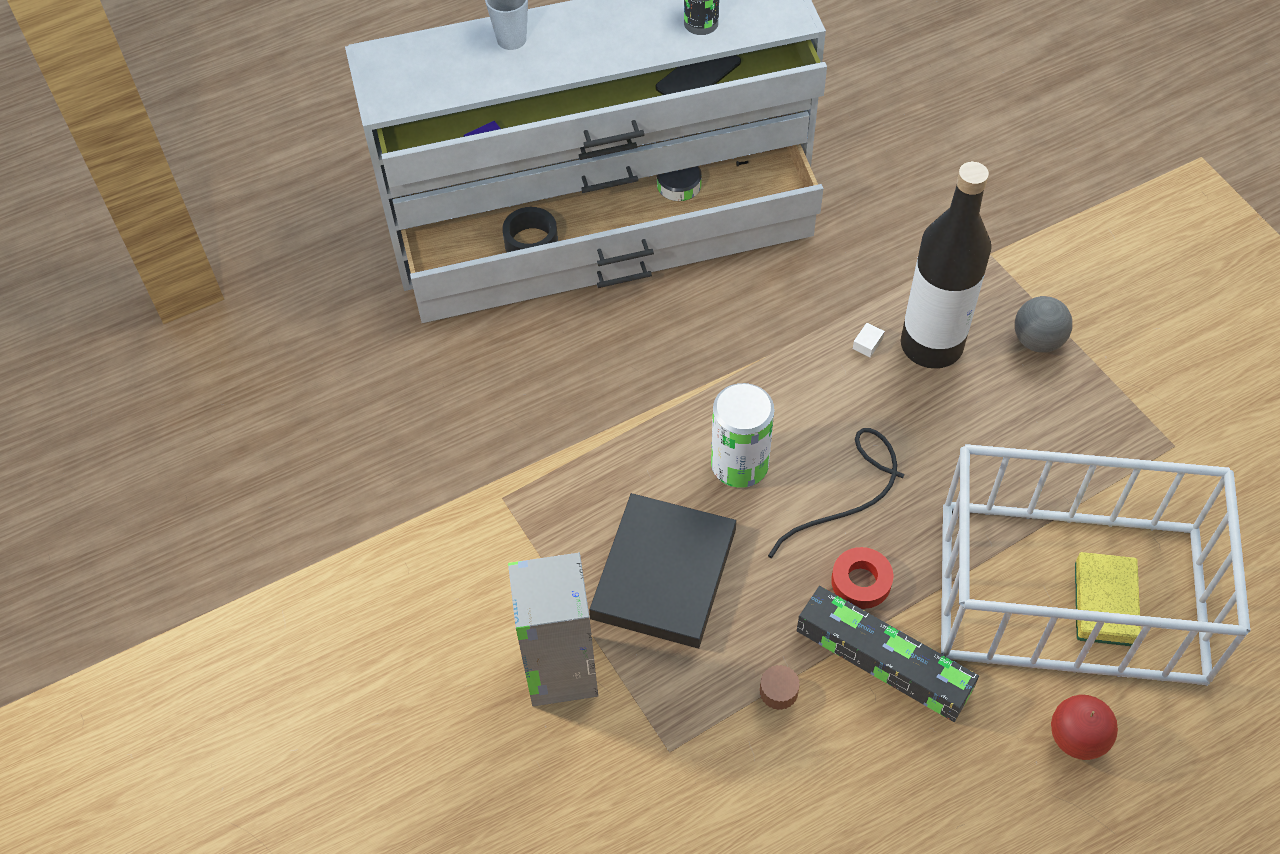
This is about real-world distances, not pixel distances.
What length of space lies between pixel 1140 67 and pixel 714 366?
117.6 centimetres

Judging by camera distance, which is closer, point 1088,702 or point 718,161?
point 1088,702

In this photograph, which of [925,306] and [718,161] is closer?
[925,306]

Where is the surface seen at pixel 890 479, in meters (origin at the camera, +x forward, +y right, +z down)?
(1.709, 0.283, 0.059)

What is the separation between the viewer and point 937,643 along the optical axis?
1.606 m

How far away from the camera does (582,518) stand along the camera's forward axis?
1.696 m

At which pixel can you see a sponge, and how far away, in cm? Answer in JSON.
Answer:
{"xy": [1107, 594], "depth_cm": 160.4}

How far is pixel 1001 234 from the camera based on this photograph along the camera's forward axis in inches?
115.04

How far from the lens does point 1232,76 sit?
313.5cm

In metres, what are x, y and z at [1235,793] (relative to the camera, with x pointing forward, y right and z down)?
(1.512, 0.596, 0.367)

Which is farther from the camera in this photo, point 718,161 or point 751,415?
point 718,161

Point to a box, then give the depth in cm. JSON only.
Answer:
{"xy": [663, 570], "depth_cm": 163.0}

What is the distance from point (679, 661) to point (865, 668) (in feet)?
0.641

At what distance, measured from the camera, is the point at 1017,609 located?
148.0 cm

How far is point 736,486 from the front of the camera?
1706mm

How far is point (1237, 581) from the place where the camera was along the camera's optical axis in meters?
1.492

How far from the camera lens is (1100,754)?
59.12 inches

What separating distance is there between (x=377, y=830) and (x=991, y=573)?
70.5 centimetres

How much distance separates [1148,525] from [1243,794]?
304 millimetres
